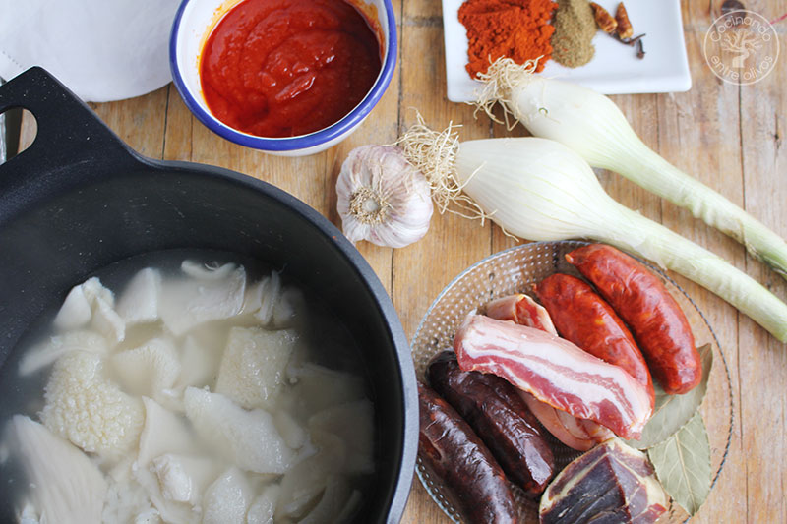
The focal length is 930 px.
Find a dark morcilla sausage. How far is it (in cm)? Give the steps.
Pixel: (496, 420)
Edge pixels: (438, 355), (548, 481)
Size in pixels = √((548 - 438)² + (481 - 355)²) = 167 px
Actual size ≈ 9.4 cm
Depth = focal length · actual size / size in pixels = 930 · 9.4 / 167 = 52.3 cm
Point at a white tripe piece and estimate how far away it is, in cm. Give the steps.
Pixel: (238, 432)
Edge pixels: (184, 395), (289, 466)
Size in pixels = √((289 - 184)² + (466 - 395)²) = 127 px
Actual size ≈ 6.7 cm
Depth = focal length · actual size / size in pixels = 930 · 6.7 / 127 = 49.1 cm
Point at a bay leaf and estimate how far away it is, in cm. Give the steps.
Pixel: (685, 464)
Edge pixels: (686, 510), (696, 413)
Size in pixels = √((696 - 686)² + (510 - 413)²) = 98 px
Actual size ≈ 5.6 cm
Depth = focal length · actual size / size in pixels = 930 · 5.6 / 98 = 53.1 cm
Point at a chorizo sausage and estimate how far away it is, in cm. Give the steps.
Pixel: (644, 315)
Edge pixels: (591, 244), (697, 383)
Size in pixels = √((697 - 591)² + (383 - 244)²) = 175 px
Actual size ≈ 10.1 cm
Depth = focal length · actual size / size in pixels = 930 · 10.1 / 175 = 53.7 cm
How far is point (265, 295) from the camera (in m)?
0.53
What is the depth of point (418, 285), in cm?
57.2
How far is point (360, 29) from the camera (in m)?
0.55
